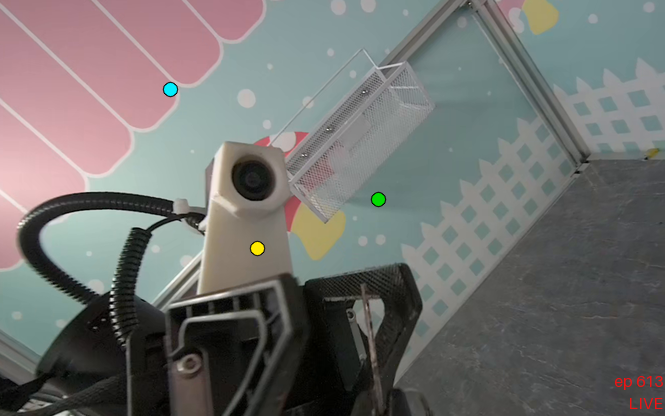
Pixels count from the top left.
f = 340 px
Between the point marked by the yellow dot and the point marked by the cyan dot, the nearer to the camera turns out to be the point marked by the yellow dot.
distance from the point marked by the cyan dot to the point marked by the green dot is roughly forty-one centimetres
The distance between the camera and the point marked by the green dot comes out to sixty-nine centimetres.
